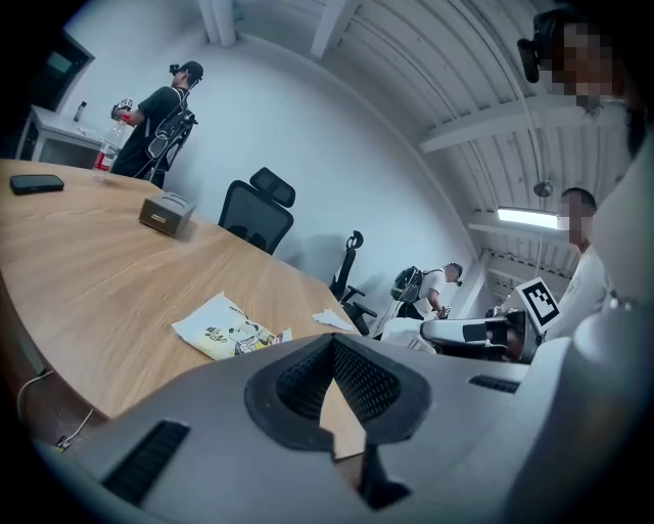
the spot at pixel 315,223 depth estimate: 1.61 m.
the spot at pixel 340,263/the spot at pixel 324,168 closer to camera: The spot at pixel 324,168.
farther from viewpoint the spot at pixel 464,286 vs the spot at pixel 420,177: The spot at pixel 464,286.
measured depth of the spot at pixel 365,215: 1.77 m.
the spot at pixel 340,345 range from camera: 0.10 m.
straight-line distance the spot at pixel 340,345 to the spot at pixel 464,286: 4.33 m.
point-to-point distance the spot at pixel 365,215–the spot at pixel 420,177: 1.09 m.
